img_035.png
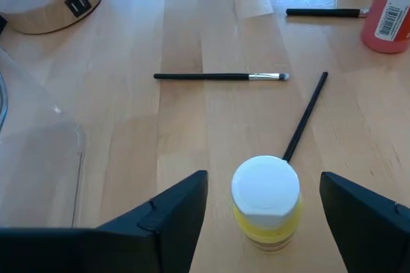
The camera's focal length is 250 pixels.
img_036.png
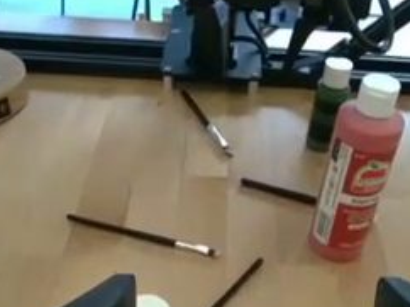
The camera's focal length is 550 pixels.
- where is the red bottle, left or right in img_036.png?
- right
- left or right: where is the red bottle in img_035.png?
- right
